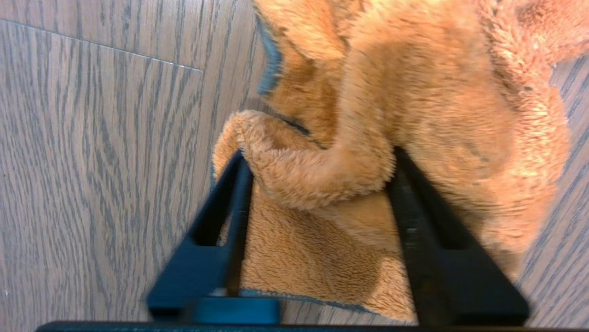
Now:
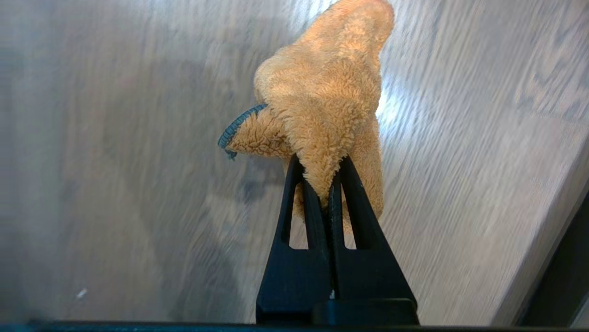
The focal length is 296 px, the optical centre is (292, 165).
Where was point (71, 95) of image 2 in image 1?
out of view
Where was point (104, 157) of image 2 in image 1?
out of view
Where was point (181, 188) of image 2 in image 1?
[46, 301]
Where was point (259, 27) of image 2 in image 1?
out of view
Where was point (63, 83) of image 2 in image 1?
out of view
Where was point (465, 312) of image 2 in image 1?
out of view
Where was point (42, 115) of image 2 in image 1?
out of view
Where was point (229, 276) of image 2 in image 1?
out of view
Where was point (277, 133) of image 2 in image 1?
moved
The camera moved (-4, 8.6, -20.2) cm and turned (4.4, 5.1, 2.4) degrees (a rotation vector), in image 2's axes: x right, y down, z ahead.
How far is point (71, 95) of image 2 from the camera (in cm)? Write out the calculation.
In image 1: out of view, so can't triangulate
Depth ≈ 35.8 cm
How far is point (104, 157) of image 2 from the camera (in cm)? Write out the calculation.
In image 1: out of view, so can't triangulate
Depth ≈ 37.6 cm
